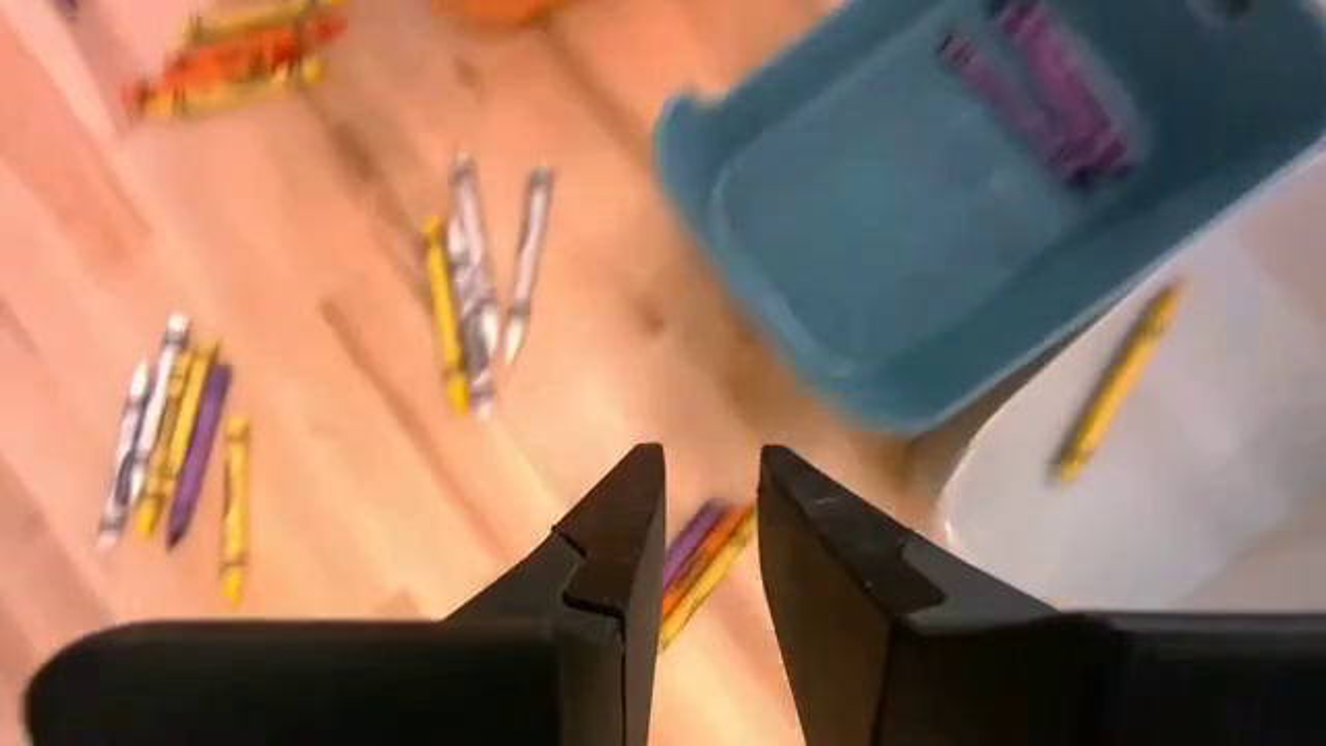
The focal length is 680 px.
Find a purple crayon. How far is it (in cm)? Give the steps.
Pixel: (218, 380)
Edges: (173, 545), (223, 365)
Apparent size = sqrt((223 - 173)**2 + (545 - 365)**2) = 187 px
Physical size ~ 9.2 cm
Distance = focal length * physical size / apparent size = 680 * 9.2 / 187 = 33.5 cm
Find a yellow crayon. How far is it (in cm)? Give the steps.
Pixel: (1121, 380)
Edges: (1059, 483), (1176, 285)
Apparent size = sqrt((1176 - 1059)**2 + (483 - 285)**2) = 230 px
Physical size ~ 9.7 cm
Distance = focal length * physical size / apparent size = 680 * 9.7 / 230 = 28.7 cm
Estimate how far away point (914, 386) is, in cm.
25.8
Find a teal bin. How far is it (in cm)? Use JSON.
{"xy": [918, 260], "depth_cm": 29.4}
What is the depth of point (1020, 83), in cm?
28.8
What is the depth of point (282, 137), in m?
0.325
